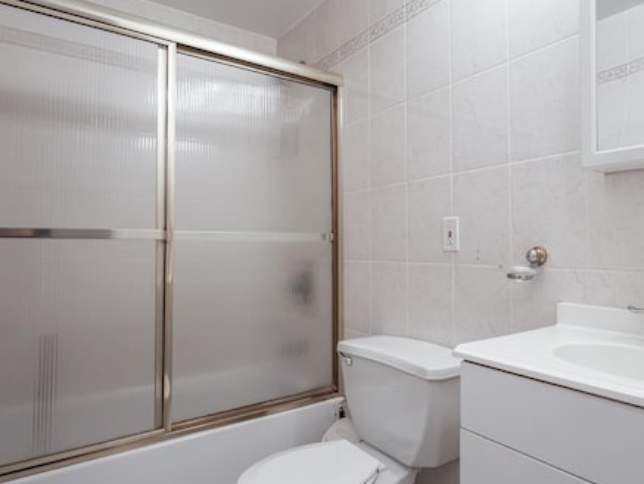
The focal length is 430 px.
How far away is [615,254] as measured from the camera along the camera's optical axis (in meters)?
0.96

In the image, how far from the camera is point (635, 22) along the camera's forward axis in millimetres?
895

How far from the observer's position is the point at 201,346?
1.67 metres

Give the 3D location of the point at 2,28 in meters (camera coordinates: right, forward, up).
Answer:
(-0.93, 1.39, 0.63)

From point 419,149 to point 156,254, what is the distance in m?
1.01

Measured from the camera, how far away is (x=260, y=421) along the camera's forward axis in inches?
68.5

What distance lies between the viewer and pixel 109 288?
5.01 feet

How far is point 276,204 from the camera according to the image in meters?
1.83

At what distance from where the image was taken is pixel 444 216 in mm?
1431

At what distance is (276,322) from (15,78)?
46.3 inches

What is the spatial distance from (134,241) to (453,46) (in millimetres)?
1276

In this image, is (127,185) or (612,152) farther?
(127,185)

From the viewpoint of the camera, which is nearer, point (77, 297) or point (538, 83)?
point (538, 83)

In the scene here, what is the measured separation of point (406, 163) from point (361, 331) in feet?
2.45

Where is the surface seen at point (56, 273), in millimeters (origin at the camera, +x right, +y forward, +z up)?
(-816, 1460, -97)

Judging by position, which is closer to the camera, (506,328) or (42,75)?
(506,328)

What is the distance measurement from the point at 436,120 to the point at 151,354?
1.29 meters

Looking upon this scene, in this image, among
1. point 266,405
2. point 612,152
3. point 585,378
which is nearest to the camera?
point 585,378

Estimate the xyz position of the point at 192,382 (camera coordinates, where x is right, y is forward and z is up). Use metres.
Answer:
(-0.46, 1.65, -0.52)

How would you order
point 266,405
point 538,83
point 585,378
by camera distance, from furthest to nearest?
point 266,405 → point 538,83 → point 585,378

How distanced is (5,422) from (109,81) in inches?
43.0

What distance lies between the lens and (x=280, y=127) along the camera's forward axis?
185 centimetres

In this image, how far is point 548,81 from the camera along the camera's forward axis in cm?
109
